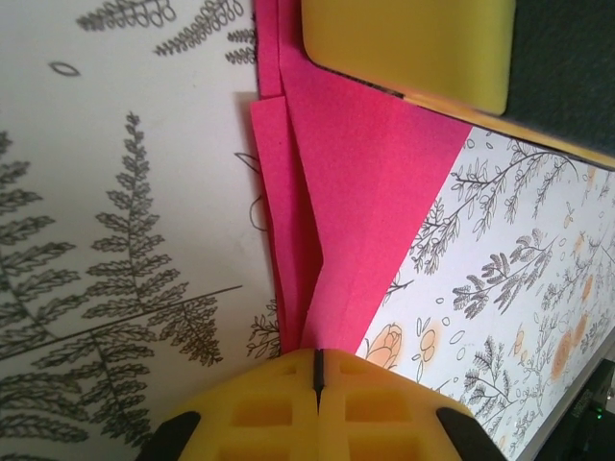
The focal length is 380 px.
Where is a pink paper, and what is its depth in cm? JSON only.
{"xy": [298, 256], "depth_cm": 8.3}
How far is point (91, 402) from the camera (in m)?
0.06
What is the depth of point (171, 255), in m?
0.07
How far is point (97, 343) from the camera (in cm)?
6.1
